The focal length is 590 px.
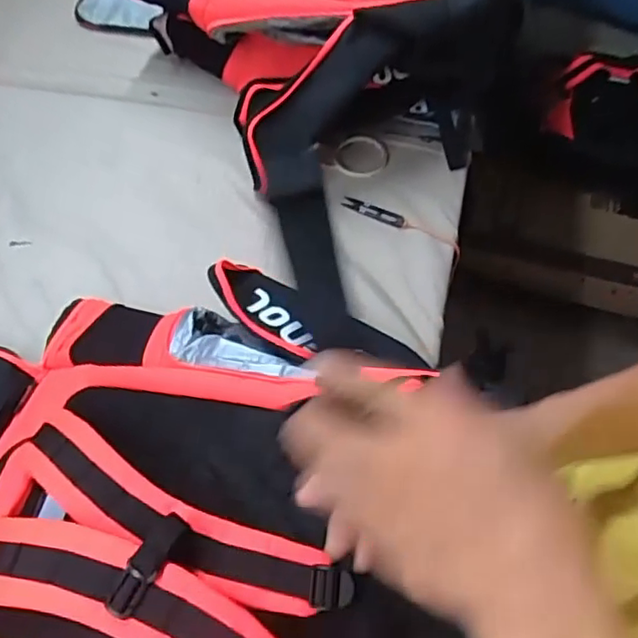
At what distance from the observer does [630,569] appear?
335mm

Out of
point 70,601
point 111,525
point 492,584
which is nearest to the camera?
point 492,584

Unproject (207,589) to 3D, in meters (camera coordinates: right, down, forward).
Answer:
(-0.084, 0.204, 0.452)

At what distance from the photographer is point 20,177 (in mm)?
921

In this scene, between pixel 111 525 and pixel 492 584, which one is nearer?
pixel 492 584

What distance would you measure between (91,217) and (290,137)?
1.051 feet

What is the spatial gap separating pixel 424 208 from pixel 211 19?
418 mm

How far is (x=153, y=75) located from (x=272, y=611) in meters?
0.874

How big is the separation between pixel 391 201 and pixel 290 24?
0.291m

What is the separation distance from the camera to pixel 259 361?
0.634m

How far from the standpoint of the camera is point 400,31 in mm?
767

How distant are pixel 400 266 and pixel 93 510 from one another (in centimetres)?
48.8

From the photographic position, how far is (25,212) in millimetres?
892

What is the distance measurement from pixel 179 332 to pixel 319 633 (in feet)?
1.183

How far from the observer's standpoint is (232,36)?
0.882 meters

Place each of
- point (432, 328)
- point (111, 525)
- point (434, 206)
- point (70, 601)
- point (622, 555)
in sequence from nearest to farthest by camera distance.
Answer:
1. point (622, 555)
2. point (70, 601)
3. point (111, 525)
4. point (432, 328)
5. point (434, 206)

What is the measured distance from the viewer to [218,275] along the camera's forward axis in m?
0.683

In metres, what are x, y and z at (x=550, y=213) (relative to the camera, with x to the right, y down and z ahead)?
(0.607, -0.278, 1.522)

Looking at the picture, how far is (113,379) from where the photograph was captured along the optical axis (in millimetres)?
684

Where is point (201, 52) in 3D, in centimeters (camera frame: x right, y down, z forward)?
(-19.6, -44.7, 98.2)

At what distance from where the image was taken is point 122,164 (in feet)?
3.088

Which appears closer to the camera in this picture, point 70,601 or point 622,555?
point 622,555
